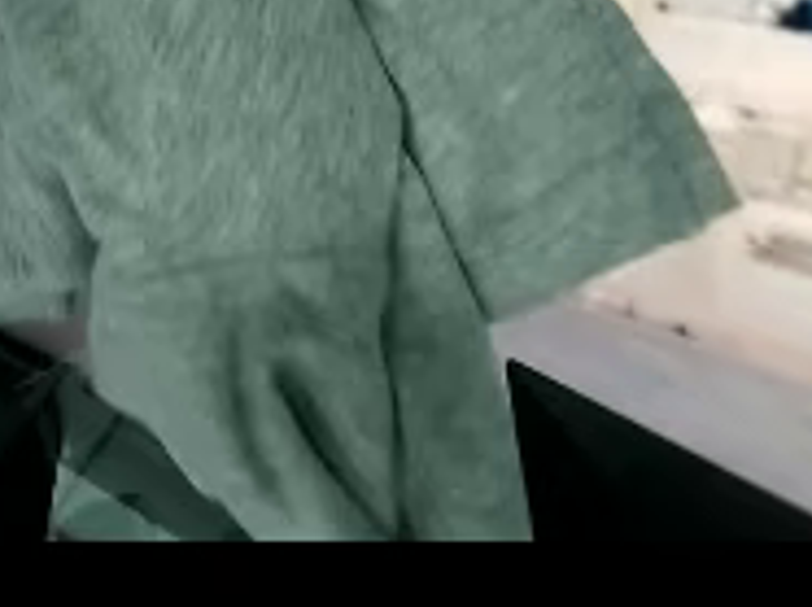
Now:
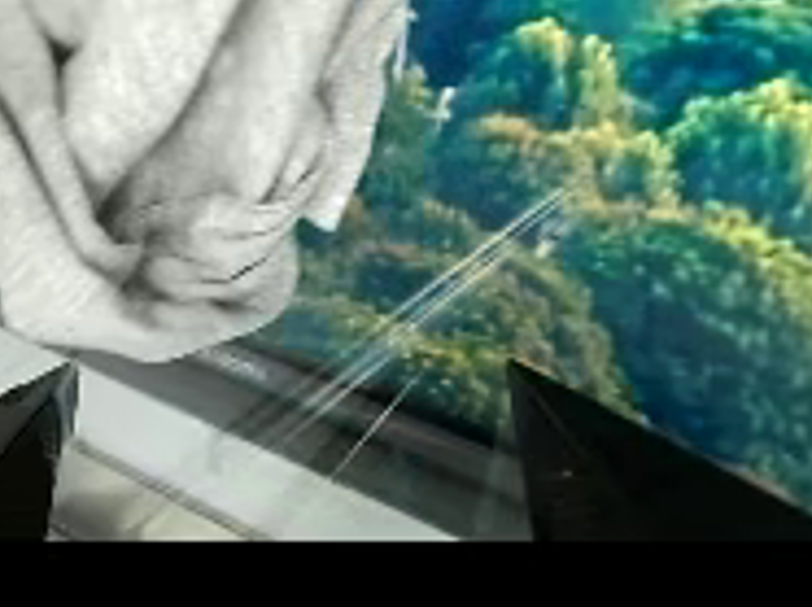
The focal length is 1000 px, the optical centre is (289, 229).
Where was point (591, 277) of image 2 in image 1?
hidden
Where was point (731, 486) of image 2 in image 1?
on the gripper
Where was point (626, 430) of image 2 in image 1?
on the gripper
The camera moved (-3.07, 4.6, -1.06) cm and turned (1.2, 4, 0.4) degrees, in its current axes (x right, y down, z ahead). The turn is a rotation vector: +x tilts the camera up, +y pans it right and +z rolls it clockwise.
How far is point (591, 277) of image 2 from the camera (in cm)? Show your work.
Match in image 1: hidden, so can't triangulate
Depth: about 27.3 cm
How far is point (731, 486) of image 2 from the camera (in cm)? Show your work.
Match in image 1: it moves with the camera, so can't triangulate
Depth: about 13.7 cm
